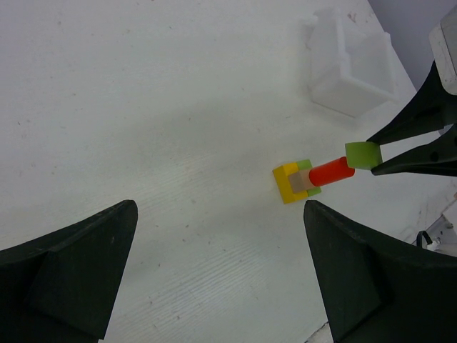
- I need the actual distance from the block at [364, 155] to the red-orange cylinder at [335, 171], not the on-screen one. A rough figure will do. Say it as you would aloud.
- Two inches
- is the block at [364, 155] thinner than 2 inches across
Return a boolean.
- True
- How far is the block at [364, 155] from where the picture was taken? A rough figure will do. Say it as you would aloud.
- Eleven inches
